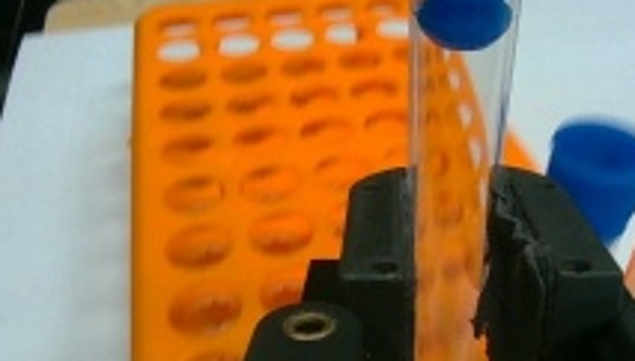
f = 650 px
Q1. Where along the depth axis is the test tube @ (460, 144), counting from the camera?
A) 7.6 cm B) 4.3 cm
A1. A) 7.6 cm

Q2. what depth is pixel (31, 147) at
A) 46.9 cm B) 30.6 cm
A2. B) 30.6 cm

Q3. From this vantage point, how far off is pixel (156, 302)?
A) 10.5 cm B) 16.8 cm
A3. B) 16.8 cm

